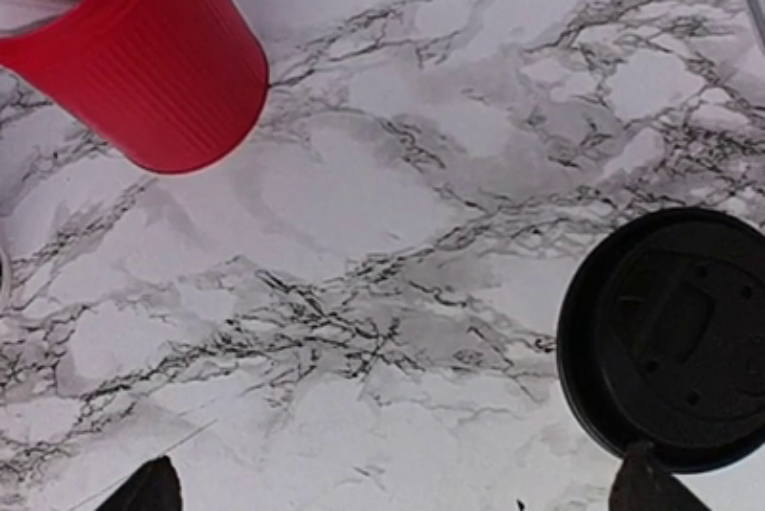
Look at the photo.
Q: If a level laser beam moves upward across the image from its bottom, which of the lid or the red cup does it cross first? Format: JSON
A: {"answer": "the lid"}
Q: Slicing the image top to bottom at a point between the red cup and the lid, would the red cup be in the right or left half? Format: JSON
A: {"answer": "left"}
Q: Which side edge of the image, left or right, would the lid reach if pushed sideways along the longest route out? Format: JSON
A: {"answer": "left"}
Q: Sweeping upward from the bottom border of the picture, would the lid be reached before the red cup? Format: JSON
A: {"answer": "yes"}
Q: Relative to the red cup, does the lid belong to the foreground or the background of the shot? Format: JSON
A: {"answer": "the foreground"}
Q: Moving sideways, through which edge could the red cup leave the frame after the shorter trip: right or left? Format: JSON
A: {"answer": "left"}
